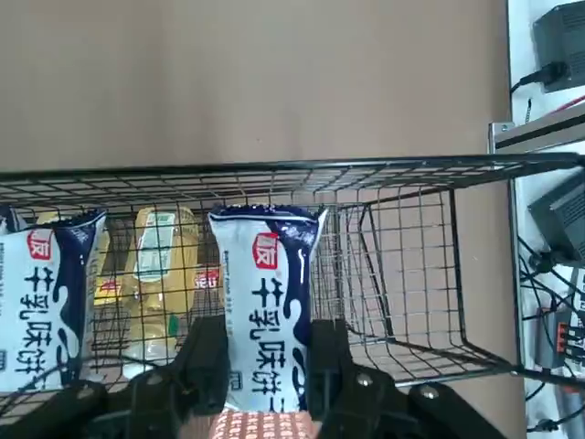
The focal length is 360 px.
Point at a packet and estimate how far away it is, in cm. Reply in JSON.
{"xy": [266, 306], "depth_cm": 12.2}
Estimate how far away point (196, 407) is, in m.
0.108
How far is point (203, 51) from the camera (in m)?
0.539
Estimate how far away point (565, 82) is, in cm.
57.2
